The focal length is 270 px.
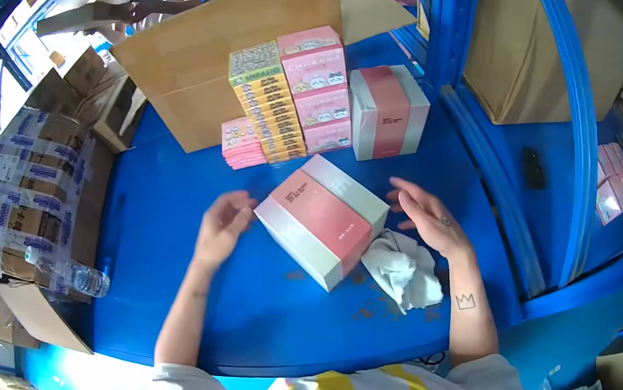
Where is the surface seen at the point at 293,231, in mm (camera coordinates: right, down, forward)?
(-23, 48, 347)

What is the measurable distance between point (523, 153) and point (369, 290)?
0.490 metres

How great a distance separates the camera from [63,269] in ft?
1.161

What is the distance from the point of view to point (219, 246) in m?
0.370

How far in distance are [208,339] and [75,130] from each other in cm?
63.4

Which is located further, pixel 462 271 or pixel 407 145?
pixel 407 145

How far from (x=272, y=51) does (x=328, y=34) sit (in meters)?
0.092

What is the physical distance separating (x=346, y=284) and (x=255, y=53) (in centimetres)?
39.9

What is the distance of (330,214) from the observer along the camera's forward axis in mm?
351

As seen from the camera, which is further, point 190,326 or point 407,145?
point 407,145

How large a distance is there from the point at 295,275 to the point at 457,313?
0.273 metres

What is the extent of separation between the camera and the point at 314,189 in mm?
374

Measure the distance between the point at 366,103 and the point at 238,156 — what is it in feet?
0.879

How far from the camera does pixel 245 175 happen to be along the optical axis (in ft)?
1.876

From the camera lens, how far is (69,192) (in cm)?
44.0

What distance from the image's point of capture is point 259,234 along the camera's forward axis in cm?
45.9

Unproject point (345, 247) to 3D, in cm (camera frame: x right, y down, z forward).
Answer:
(4.3, 6.6, 32.8)

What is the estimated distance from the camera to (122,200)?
57.9 cm

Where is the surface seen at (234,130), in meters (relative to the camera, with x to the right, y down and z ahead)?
(-0.153, -0.129, 0.506)

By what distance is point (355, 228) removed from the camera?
0.338 m
